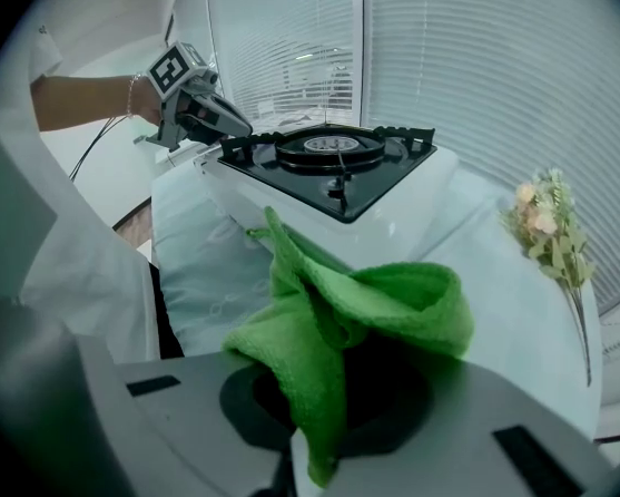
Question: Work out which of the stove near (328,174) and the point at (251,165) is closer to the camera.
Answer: the stove near (328,174)

